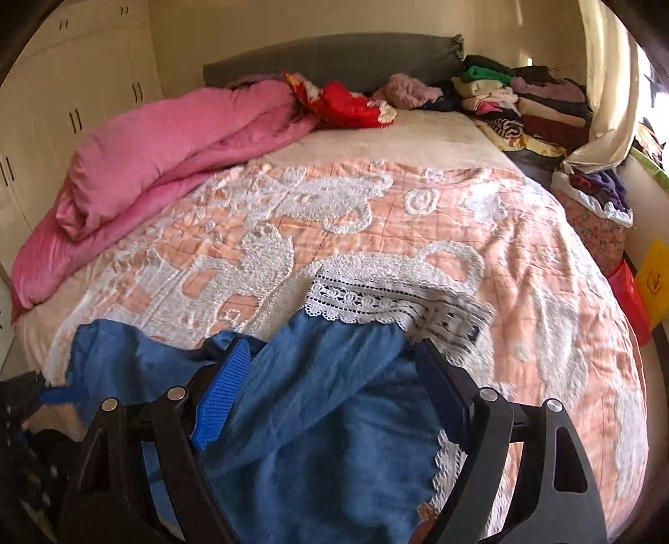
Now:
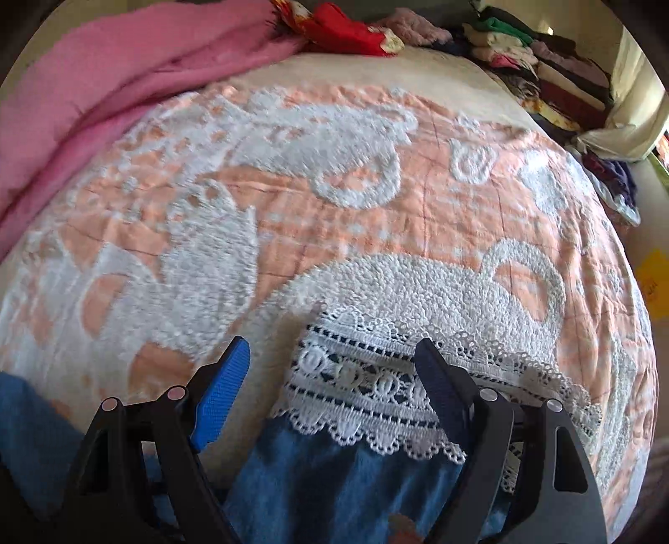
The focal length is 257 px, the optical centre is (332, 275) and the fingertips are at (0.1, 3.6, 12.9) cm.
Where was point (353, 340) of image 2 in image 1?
[335, 279]
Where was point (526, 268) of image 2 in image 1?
[451, 254]
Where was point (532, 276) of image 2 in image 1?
[456, 258]
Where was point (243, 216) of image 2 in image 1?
[285, 240]
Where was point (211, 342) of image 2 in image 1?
[270, 290]
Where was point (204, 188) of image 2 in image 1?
[263, 227]
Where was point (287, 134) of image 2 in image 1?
[308, 198]
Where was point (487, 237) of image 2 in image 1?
[422, 241]
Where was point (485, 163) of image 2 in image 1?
[431, 200]
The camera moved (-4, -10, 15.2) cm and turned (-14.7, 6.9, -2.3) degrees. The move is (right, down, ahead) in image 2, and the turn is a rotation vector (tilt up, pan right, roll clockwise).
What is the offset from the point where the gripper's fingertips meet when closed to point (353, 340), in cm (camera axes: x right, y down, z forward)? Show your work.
In image 1: (335, 279)
Lens distortion: small
Without the rotation = (335, 279) rotated by (14.7, -6.9, 2.3) degrees = (305, 211)
Shift in y = 211 - 340 = -129 px
Pixels from centre = 211 - 275 = -64 px
Depth = (focal length · move down - pixels from centre · move ahead) / shift = (257 · (-10) - (-64) · 15.2) / (-129) = (-2570 - (-972.8)) / (-129) = -1597.2 / (-129) = 12.4 cm
Right of the camera = (x - centre x) · depth / focal length = (353 - 332) · 12.4 / 257 = 1.0 cm
Down from the camera = (y - centre y) · depth / focal length = (340 - 275) · 12.4 / 257 = 3.1 cm
From the fingertips = (right, down, depth) - fingertips = (1.0, 3.1, 12.4) - (0.1, 3.6, 12.9) = (0.9, -0.5, -0.5) cm
Between the fingers? yes
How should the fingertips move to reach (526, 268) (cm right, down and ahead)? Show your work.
In image 1: (451, 254)
Lens distortion: too large to triangulate
Depth ≈ 17.2 cm
Right of the camera ≈ 16.5 cm
Down from the camera ≈ -0.6 cm
From the fingertips = (right, down, depth) - fingertips = (16.5, -0.6, 17.2) - (0.1, 3.6, 12.9) = (16.4, -4.2, 4.3) cm
Between the fingers? no
